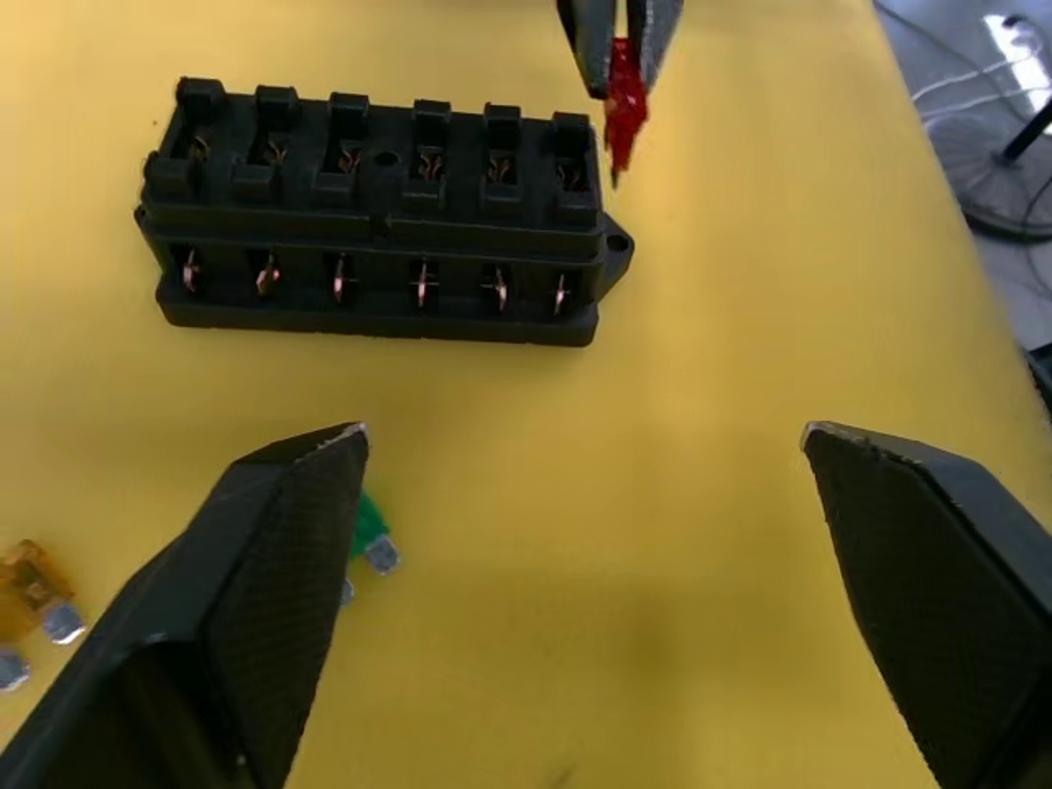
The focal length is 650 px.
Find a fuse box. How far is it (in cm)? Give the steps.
Pixel: (382, 212)
Edge pixels: (138, 197), (631, 242)
Size in pixels = √((631 − 138)² + (242 − 197)²) = 495 px
Real size ≈ 10.6 cm
Depth = focal length × real size ÷ size in pixels = 650 × 10.6 ÷ 495 = 13.9 cm
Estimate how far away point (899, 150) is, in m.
0.200
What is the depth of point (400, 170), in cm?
13.4
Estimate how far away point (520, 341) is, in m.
0.144
